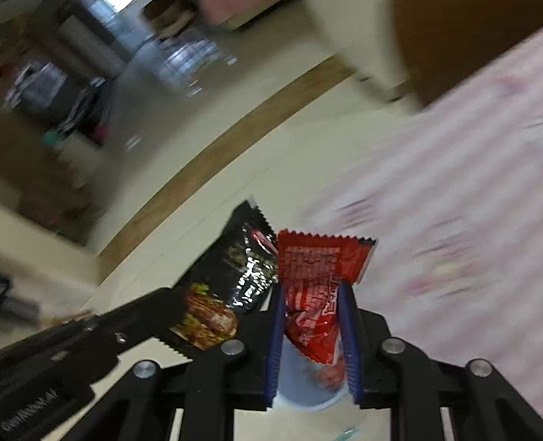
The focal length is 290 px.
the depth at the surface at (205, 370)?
2.8 inches.
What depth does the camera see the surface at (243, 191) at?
52.4 inches.
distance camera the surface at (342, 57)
50.7 inches.
